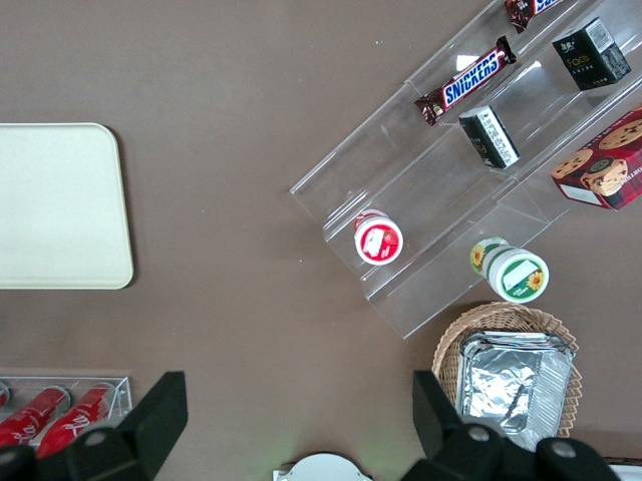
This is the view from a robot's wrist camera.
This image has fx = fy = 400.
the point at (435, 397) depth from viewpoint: 0.120 metres.
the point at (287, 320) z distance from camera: 0.657 metres.
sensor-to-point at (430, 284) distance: 0.588 metres.
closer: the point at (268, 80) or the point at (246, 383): The point at (268, 80).
